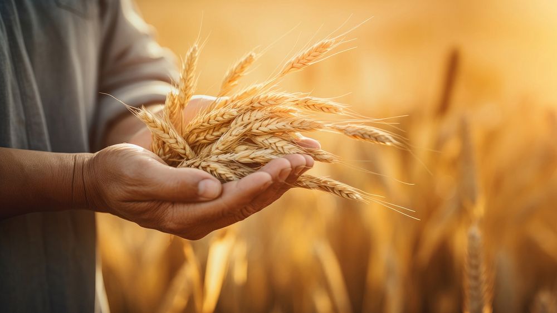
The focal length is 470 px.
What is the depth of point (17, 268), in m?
0.402
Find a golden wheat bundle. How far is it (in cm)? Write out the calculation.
Location: (255, 125)
Edges: (132, 112), (400, 141)
Apparent size = √((400 - 132)² + (141 - 112)²) = 270 px
Actual size ≈ 20.6 cm
Distance = focal length × actual size / apparent size = 470 × 20.6 / 270 = 35.9 cm
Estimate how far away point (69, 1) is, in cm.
43.8
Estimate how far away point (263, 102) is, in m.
0.353
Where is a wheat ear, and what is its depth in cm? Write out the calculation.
Location: (165, 132)
Edges: (136, 109), (194, 157)
Apparent size = √((194 - 136)² + (157 - 109)²) = 75 px
Actual size ≈ 5.9 cm
Distance = focal length × actual size / apparent size = 470 × 5.9 / 75 = 37.0 cm
